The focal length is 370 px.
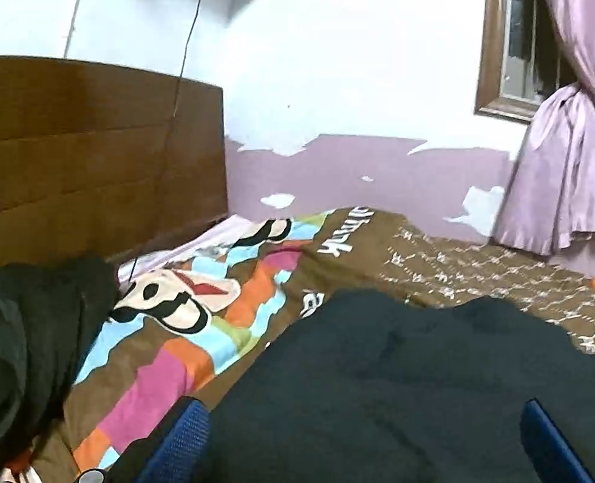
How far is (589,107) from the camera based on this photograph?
87.7 cm

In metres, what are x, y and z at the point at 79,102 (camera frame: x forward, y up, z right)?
(0.677, 0.317, -0.487)

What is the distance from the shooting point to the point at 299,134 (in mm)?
1271

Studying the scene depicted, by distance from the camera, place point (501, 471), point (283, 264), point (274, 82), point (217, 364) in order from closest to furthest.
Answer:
1. point (501, 471)
2. point (217, 364)
3. point (283, 264)
4. point (274, 82)

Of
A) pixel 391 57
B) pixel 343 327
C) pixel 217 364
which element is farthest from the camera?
pixel 391 57

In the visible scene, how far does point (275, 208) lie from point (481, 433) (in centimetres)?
122.8

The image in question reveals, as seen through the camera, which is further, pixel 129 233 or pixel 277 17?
pixel 277 17

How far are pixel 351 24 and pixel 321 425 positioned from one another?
4.195ft

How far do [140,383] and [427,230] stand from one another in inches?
40.45

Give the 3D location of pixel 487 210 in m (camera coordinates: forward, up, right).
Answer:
(1.104, 0.116, 0.617)

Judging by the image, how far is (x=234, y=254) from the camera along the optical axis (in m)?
0.931

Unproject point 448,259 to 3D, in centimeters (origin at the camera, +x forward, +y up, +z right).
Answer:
(87.1, -3.9, 37.6)

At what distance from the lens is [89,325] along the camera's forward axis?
0.469m

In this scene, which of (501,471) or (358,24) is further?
(358,24)

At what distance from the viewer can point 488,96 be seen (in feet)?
3.368

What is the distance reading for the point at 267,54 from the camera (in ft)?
4.073

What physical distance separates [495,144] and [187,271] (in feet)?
3.229

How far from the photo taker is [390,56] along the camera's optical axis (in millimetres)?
1108

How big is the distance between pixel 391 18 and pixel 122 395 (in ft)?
4.174

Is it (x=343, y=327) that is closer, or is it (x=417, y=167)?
(x=343, y=327)

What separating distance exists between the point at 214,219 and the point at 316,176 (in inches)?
15.22

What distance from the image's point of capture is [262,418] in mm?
198

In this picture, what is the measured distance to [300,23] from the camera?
1.178 m
